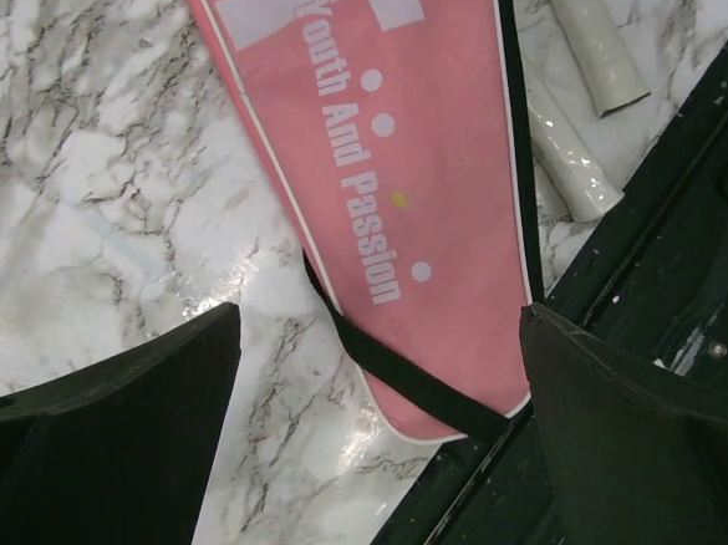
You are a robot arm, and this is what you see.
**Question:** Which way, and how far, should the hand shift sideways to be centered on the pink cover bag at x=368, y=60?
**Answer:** left 1.0 cm

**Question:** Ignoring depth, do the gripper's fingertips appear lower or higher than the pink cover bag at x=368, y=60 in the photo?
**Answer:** lower

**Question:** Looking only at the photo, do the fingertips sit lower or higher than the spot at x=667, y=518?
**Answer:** higher

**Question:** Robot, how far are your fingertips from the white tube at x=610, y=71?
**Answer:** roughly 22.3 cm

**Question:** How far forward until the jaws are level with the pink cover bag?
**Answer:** roughly 15.6 cm

